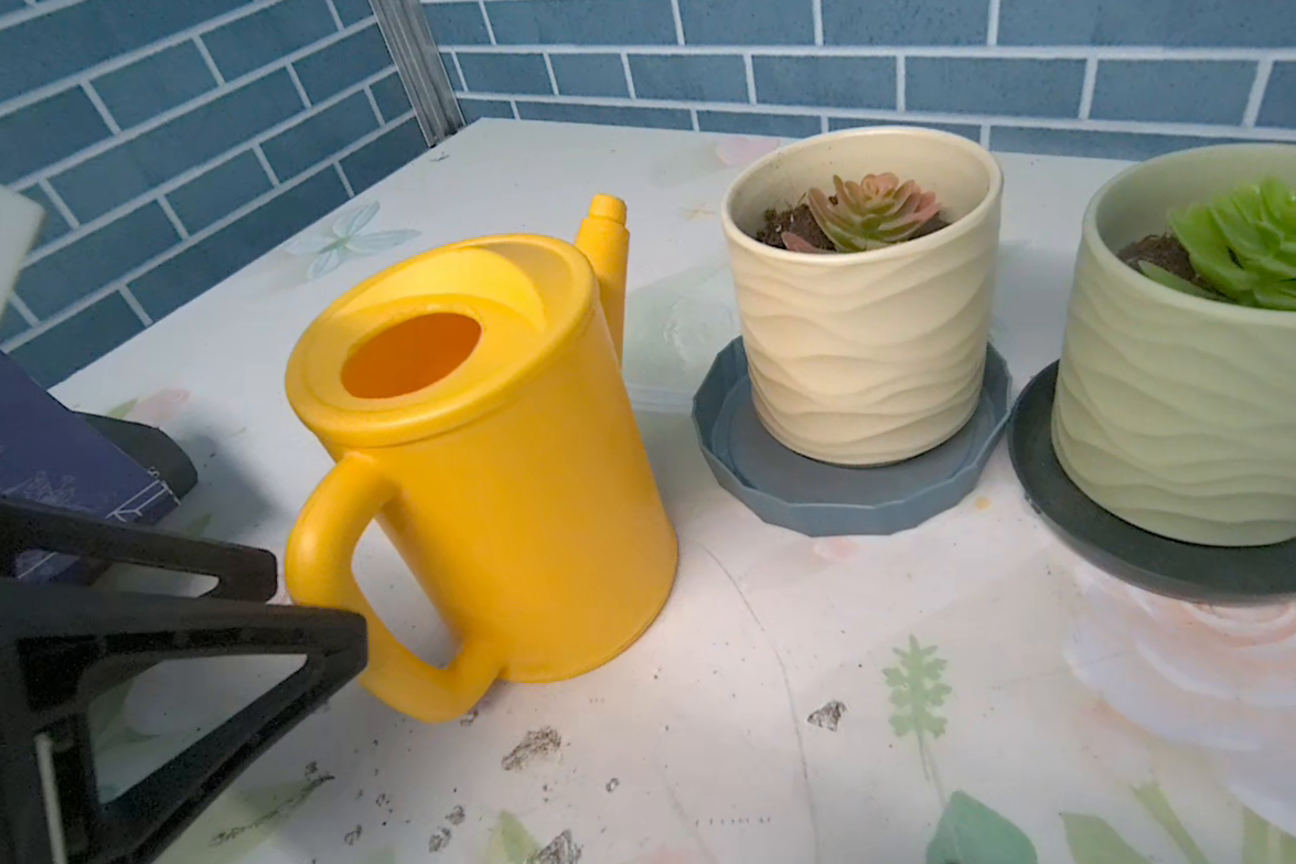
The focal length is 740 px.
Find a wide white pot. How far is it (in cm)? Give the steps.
Pixel: (868, 327)
Edges: (861, 129), (861, 465)
Size in the image = 465 − 129 = 336 px
True size ≈ 13.4 cm
Depth = focal length × true size ÷ size in the image = 740 × 13.4 ÷ 336 = 29.5 cm
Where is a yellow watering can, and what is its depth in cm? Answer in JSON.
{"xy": [456, 391], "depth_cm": 19.8}
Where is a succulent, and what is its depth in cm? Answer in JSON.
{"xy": [1272, 244], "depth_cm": 23.1}
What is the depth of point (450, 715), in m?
0.251
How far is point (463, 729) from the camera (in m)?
0.273
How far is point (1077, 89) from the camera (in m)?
0.496
